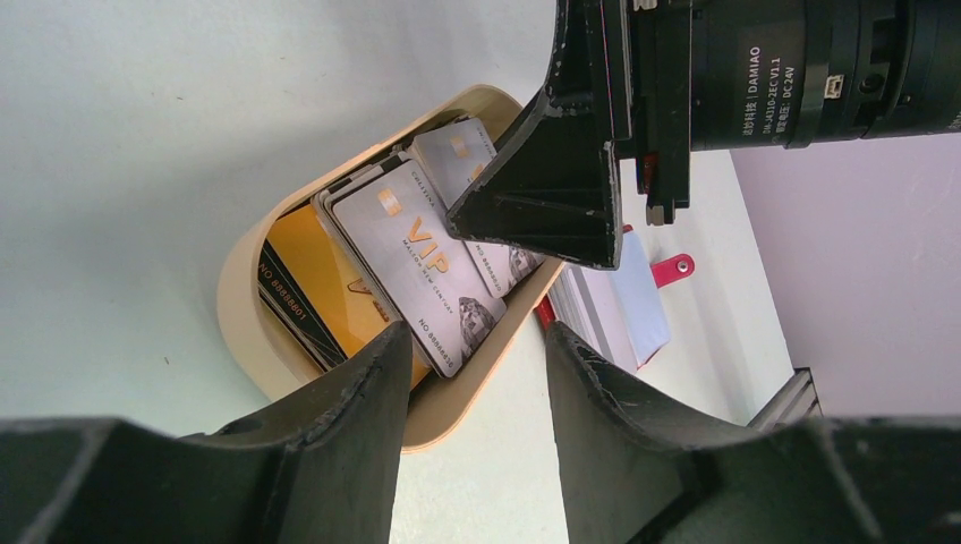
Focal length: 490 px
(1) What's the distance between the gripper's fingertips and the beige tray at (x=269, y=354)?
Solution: ~6.4 centimeters
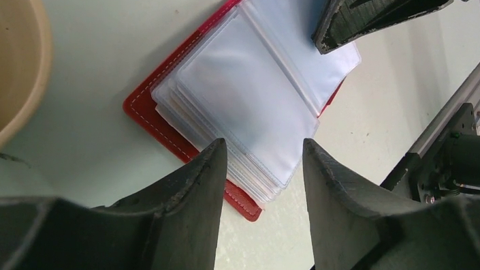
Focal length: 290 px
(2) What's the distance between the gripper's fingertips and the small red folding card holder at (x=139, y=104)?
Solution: ~6.4 centimeters
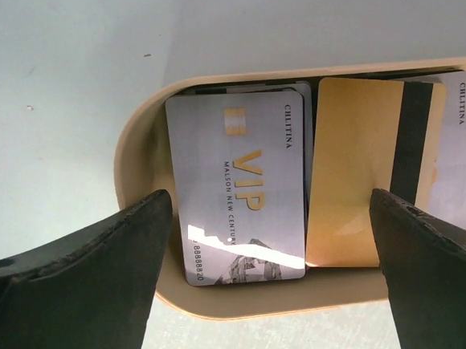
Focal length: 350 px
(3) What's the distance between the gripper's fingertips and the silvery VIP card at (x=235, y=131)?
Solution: ~3.3 centimeters
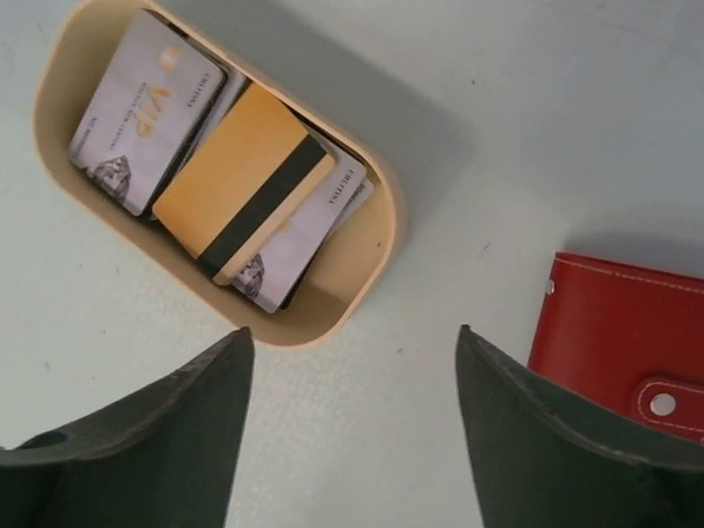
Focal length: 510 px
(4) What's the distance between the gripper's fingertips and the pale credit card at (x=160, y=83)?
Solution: ~17.3 centimeters
